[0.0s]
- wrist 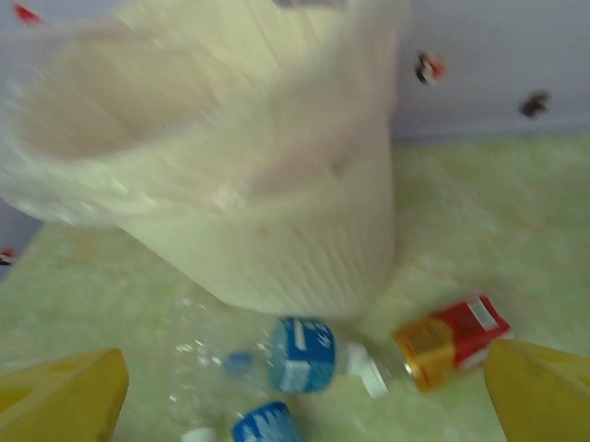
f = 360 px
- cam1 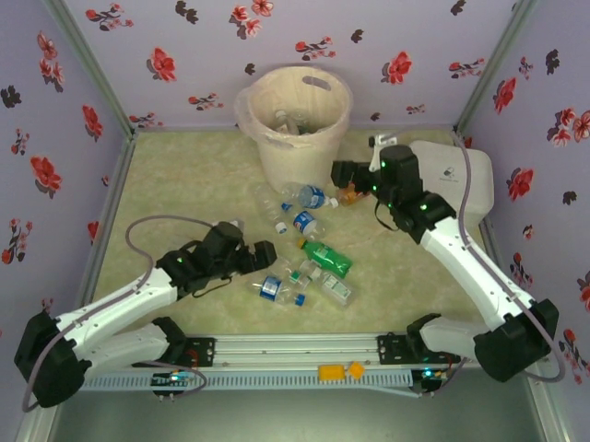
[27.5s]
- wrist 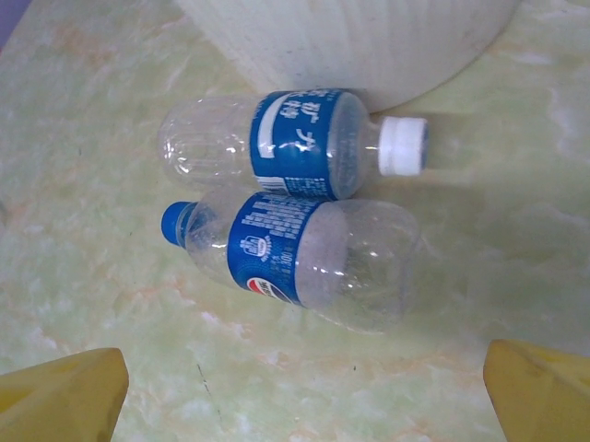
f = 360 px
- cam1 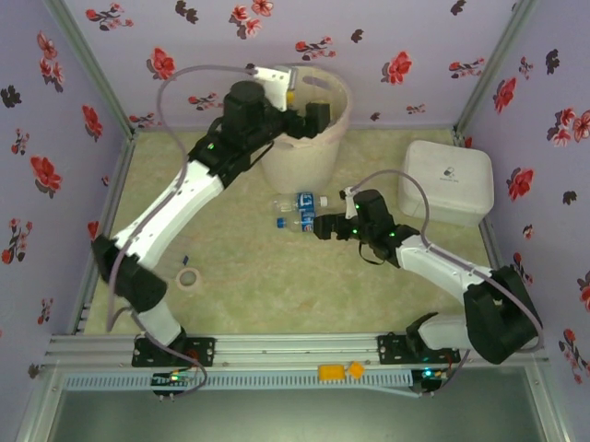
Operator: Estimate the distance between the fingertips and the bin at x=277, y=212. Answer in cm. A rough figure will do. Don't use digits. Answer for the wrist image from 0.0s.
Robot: Twelve centimetres.
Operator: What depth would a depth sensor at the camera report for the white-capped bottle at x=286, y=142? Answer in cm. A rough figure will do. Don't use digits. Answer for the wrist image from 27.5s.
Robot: Eighteen centimetres.
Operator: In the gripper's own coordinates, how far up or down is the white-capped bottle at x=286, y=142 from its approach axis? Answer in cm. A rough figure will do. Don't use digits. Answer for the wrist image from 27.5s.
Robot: Three centimetres up.
